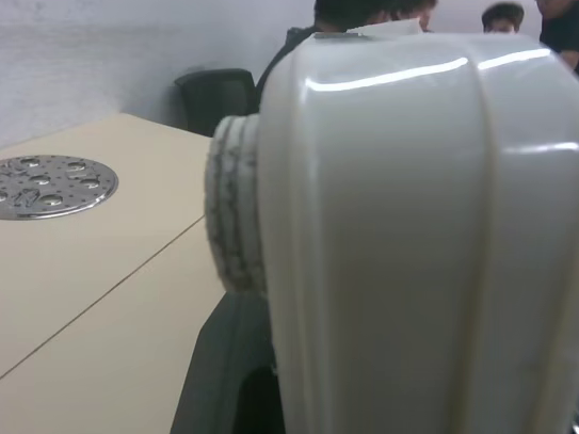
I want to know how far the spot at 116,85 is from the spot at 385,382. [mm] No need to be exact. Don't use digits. Nine hundred forty-three millimetres.
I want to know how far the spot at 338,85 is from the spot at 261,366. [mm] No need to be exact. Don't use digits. Forty-three millimetres.
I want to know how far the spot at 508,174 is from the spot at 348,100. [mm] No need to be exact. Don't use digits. Twenty-four millimetres.
